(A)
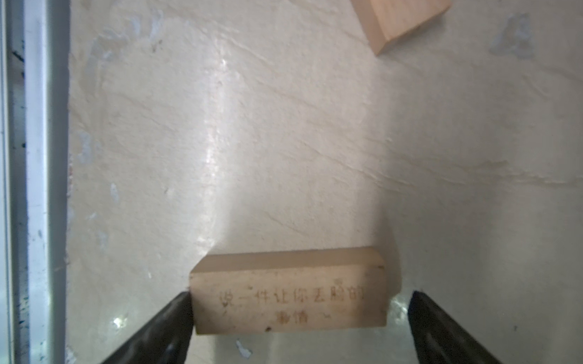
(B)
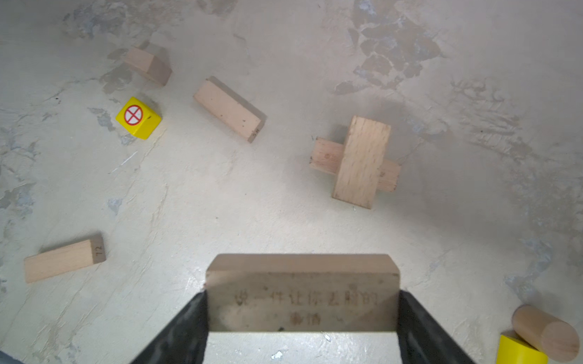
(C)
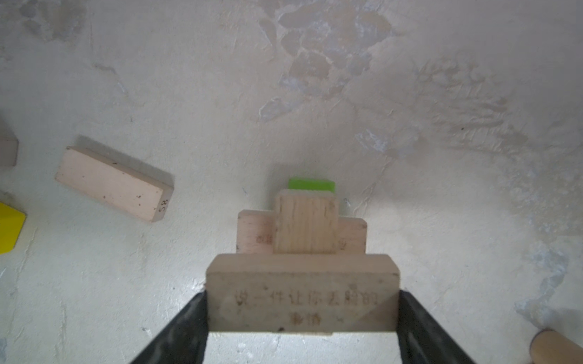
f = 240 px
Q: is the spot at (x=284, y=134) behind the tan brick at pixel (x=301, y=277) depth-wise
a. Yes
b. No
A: a
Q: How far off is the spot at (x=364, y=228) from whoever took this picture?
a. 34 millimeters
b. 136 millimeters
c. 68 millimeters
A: b
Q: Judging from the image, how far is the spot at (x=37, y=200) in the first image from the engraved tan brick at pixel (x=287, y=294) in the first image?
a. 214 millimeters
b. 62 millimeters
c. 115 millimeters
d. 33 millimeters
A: c
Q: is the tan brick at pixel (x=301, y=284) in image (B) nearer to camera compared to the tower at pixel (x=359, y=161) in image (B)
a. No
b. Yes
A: b
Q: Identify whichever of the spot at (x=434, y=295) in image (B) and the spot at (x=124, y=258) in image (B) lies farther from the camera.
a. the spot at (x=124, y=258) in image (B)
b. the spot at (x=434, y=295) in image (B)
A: a
